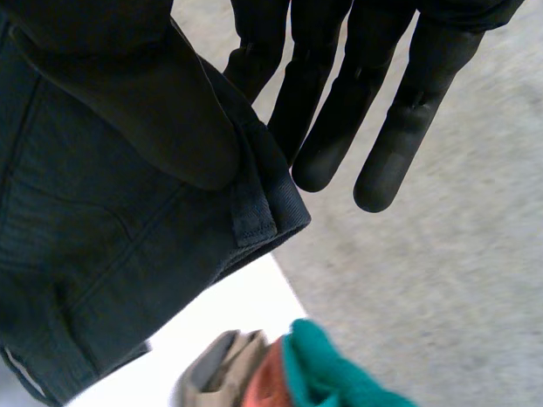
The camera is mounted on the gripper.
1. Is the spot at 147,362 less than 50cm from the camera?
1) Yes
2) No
1
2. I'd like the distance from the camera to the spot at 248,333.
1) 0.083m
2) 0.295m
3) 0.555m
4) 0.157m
3
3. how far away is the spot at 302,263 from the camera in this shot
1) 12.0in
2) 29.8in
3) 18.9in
2
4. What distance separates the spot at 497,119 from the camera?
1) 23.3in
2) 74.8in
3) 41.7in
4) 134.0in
1
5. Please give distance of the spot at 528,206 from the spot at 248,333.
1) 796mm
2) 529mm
2
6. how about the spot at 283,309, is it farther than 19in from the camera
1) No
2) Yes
2
